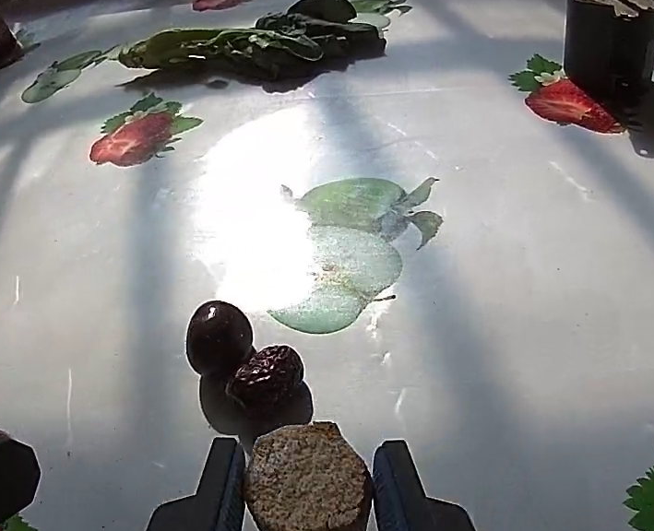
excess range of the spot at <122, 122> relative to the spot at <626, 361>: 179 millimetres
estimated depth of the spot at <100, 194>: 295 millimetres
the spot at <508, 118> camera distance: 286 millimetres
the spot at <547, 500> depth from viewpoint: 148 millimetres
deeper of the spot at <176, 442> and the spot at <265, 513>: the spot at <176, 442>
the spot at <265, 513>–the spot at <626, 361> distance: 137 millimetres
